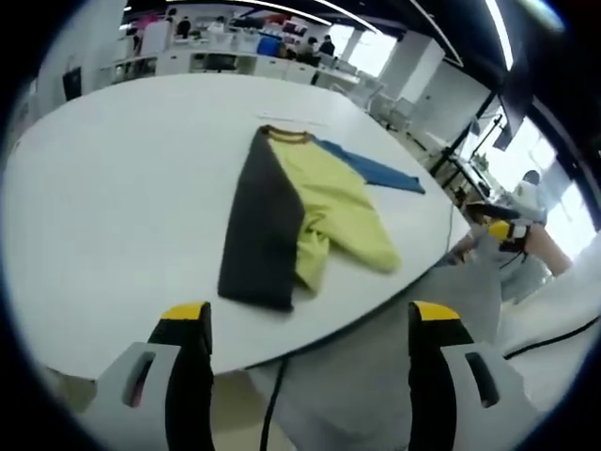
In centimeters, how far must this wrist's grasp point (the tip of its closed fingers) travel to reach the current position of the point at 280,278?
11.4

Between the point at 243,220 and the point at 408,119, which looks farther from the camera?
the point at 408,119

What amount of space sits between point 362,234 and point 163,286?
1.034 feet

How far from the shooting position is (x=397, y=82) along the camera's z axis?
10.862ft

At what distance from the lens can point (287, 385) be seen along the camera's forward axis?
175mm

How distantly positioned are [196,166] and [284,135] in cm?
25.2

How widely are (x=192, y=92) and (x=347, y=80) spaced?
2807 millimetres

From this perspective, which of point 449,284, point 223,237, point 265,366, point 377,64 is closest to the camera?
point 265,366

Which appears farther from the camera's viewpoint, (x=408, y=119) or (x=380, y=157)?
(x=408, y=119)

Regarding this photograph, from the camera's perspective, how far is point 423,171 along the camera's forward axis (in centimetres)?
78.0

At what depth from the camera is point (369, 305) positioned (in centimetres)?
27.8

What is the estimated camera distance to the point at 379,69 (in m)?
3.835

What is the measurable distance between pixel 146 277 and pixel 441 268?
1.818ft

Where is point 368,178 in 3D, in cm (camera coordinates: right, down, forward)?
(16.0, -11.3, 50.8)

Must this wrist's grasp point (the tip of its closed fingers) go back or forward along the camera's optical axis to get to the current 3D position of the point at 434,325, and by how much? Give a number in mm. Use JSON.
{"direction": "back", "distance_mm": 50}

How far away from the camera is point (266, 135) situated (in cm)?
44.8

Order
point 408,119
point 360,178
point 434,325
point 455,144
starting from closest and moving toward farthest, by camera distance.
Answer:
point 434,325 < point 360,178 < point 455,144 < point 408,119

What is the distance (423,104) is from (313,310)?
220.24 inches

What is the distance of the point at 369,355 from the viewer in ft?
0.773

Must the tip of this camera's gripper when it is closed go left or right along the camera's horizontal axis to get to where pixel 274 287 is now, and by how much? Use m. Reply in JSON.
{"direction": "left", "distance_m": 0.038}

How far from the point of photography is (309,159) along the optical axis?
45.6 centimetres

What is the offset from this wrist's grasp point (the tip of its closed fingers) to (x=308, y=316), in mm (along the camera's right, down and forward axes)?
(2, 74, 114)

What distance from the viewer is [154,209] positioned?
0.793 feet

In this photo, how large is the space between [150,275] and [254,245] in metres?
0.152

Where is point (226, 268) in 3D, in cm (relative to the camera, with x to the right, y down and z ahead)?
(-10.4, 6.1, 23.4)

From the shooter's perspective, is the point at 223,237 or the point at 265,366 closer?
the point at 265,366

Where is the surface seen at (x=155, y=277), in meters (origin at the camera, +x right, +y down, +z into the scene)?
(-0.194, 0.072, 0.188)
